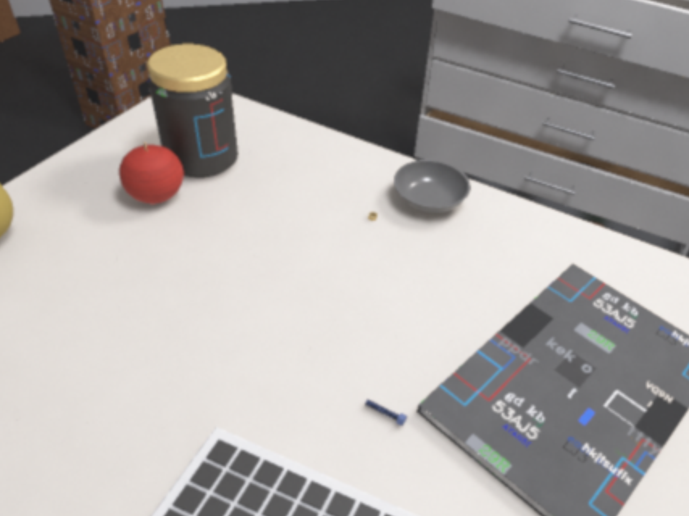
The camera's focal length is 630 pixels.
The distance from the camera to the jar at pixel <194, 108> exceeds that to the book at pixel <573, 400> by 6 inches.
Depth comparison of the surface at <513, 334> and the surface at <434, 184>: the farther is the surface at <434, 184>.
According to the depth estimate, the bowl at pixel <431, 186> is 28 inches from the camera.
